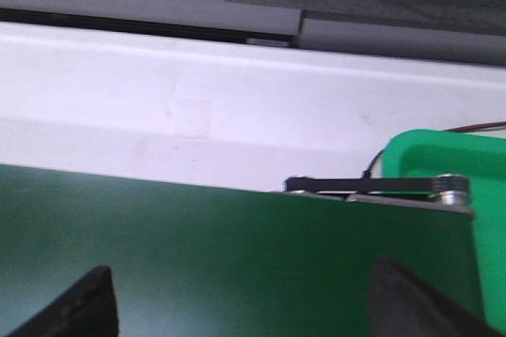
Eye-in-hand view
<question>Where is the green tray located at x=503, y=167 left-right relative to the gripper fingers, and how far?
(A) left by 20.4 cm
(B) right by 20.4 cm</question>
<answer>B</answer>
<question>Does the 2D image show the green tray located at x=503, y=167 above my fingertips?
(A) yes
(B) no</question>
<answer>A</answer>
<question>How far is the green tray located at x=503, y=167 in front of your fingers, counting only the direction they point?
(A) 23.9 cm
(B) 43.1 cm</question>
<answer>A</answer>
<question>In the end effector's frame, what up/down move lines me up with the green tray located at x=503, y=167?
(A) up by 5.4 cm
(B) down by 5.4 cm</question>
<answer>B</answer>
